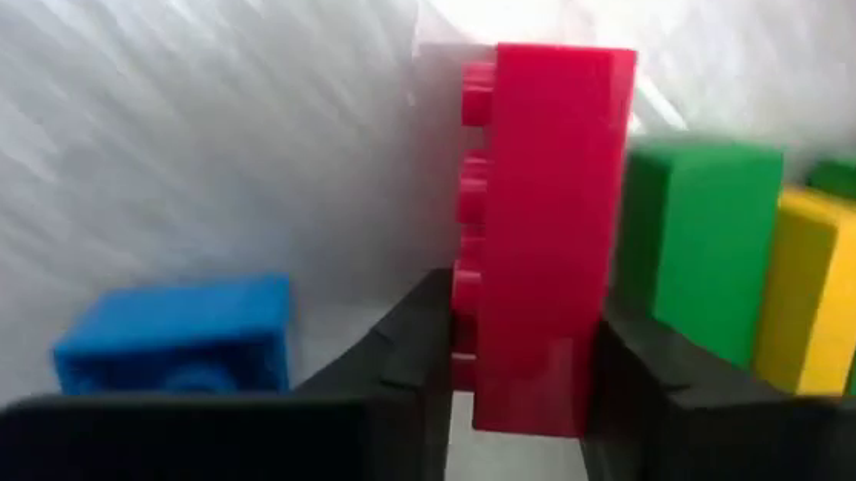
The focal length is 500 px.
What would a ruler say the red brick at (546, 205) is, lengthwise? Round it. ~6 cm
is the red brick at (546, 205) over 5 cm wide No
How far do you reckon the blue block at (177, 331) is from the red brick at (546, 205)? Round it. ~6 cm
